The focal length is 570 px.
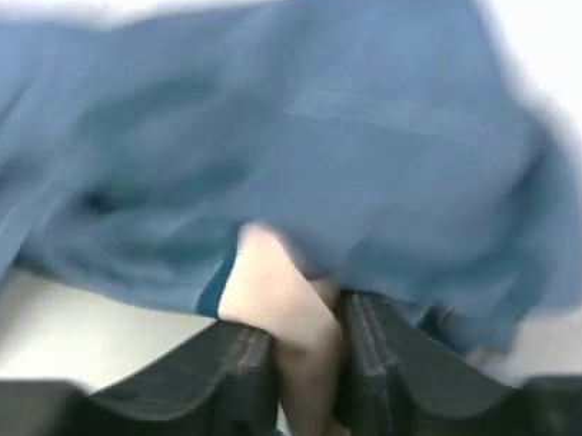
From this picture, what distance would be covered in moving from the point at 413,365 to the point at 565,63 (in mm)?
206

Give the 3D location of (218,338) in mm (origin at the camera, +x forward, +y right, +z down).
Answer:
(98, -13, 21)

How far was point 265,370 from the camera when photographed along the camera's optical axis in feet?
0.318

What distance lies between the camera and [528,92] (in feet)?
0.805

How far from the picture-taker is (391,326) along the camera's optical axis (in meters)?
0.103

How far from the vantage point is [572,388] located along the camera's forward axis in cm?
3.3

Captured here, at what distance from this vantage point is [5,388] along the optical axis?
0.034 metres

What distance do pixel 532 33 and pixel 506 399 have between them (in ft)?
0.806

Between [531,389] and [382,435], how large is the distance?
4.4 cm

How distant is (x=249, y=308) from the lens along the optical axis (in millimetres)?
105

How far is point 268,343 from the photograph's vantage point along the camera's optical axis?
0.103 metres

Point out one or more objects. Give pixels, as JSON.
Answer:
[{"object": "pillowcase", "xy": [332, 143]}]

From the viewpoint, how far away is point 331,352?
109 mm

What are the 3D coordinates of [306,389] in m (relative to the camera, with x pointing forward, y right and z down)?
(0.108, 0.003, 0.033)
